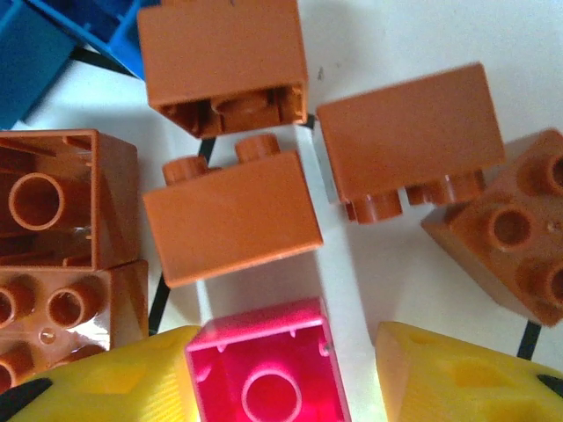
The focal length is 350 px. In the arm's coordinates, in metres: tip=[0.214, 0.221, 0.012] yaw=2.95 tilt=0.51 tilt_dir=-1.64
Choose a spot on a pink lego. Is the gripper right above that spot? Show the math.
Pink lego: pixel (264, 374)
Spot straight below the gripper: (288, 342)
Gap right in the picture ≈ -0.004 m
Gap up in the picture ≈ -0.001 m
Picture right, in the arm's axes = (cos(yaw), sin(yaw)) = (cos(2.95), sin(2.95)) = (-0.982, 0.190)
Picture up, in the arm's axes = (-sin(yaw), cos(yaw)) = (-0.190, -0.982)
Move = gap right · picture right + gap up · picture up = -0.004 · (-0.982, 0.190) + (-0.001) · (-0.190, -0.982) = (0.004, 0.000) m
Goal = tip + move = (0.214, 0.221) + (0.004, 0.000) = (0.218, 0.221) m
Length of the move = √(0.004² + 0.000²) = 0.004 m
Lined up (within 0.02 m)? 0.004 < 0.02, so yes
